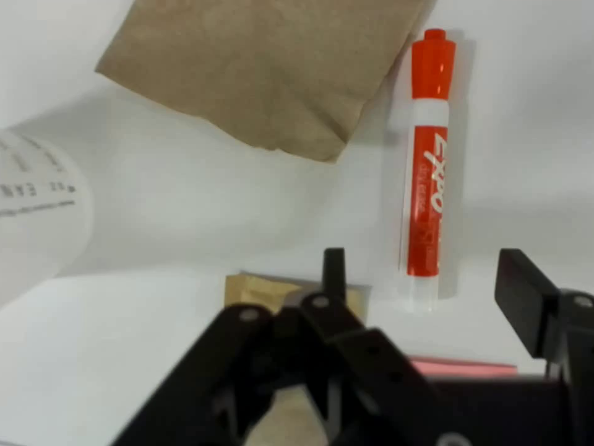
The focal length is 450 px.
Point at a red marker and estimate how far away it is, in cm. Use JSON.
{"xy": [431, 50], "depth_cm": 18.2}
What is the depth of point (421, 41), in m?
0.18
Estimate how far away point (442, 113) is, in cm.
19.0
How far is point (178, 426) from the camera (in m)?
0.08
